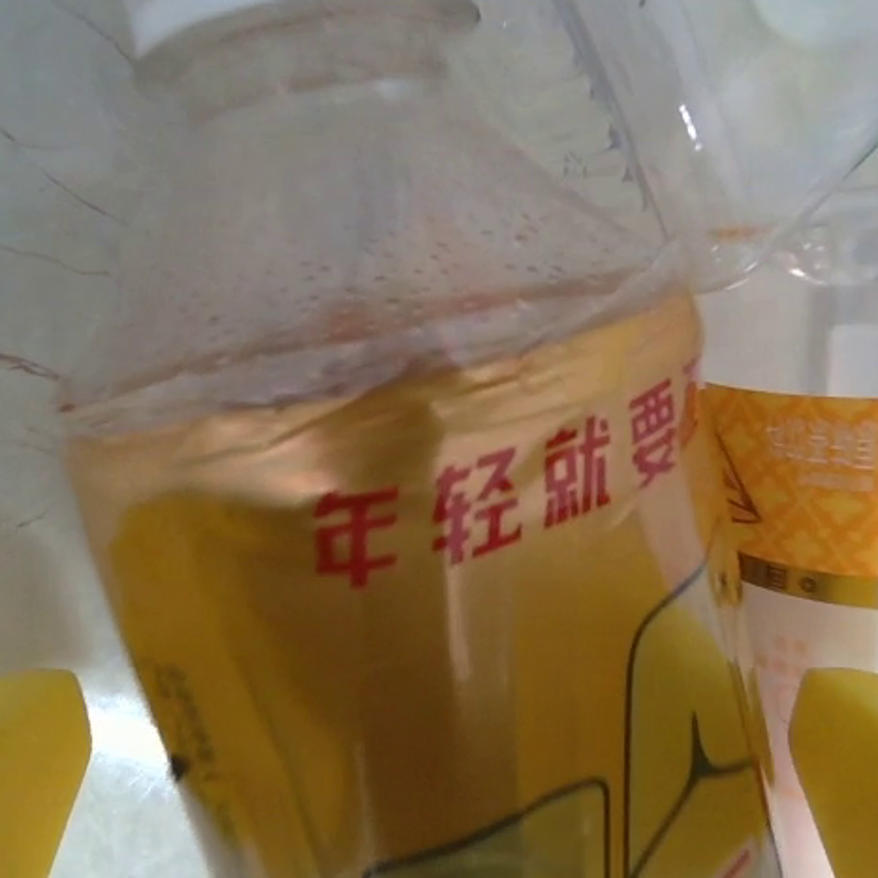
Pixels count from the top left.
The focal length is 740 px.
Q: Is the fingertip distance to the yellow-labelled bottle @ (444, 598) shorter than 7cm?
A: Yes.
